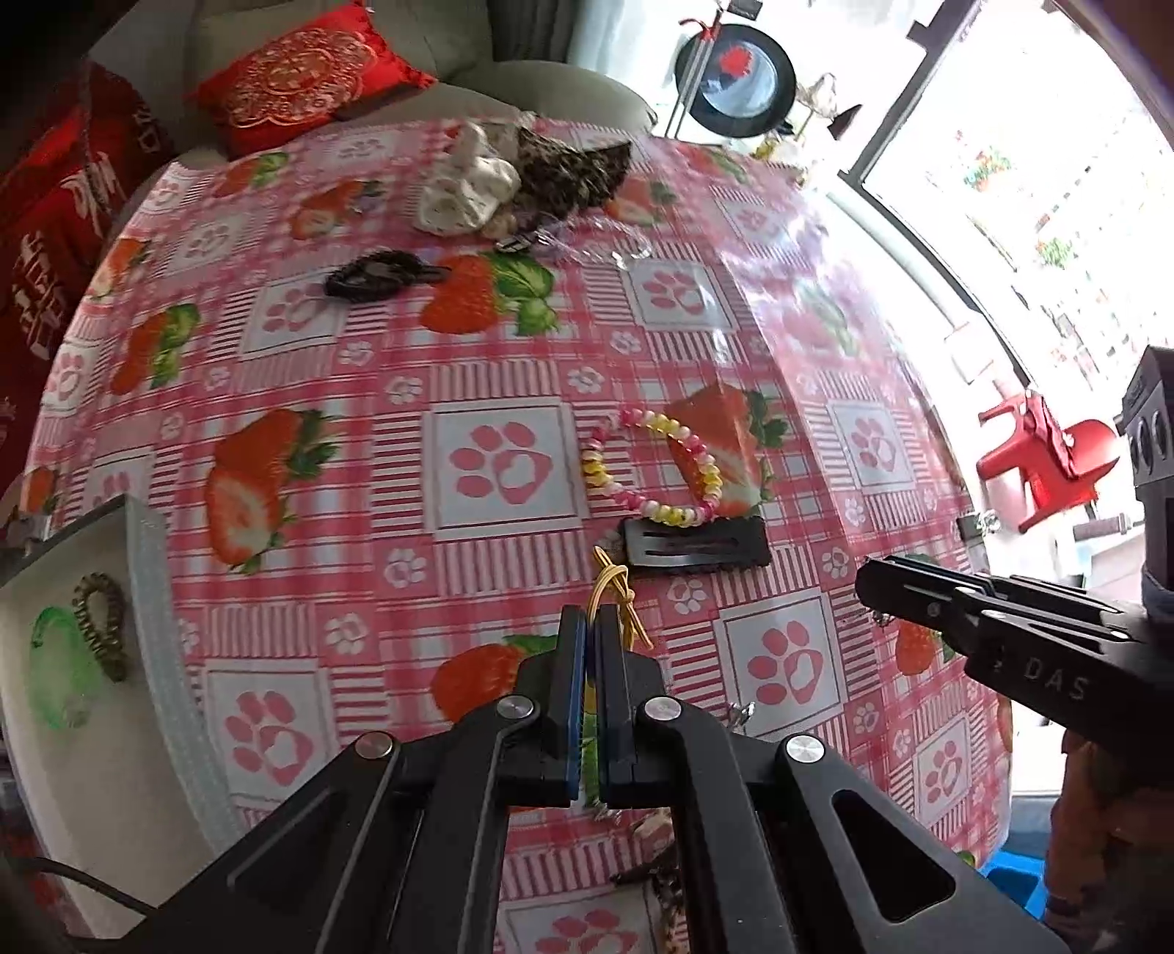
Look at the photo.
estimated depth of the leopard scrunchie @ (573, 172) - 0.28 metres
closer: the white scrunchie @ (469, 183) or the black hair clip - the black hair clip
the black hair clip grip opening - 0.02 metres
